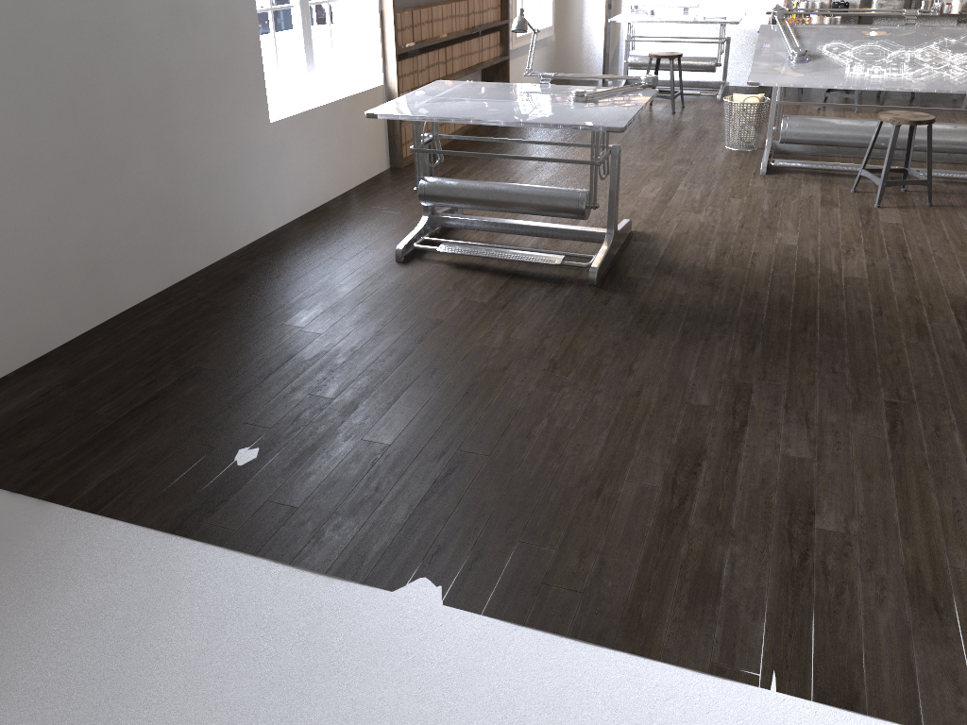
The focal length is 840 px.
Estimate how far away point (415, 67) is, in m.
6.489
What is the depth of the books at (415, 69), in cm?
646.9
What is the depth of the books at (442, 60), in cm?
694.6
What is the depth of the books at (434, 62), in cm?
681.9
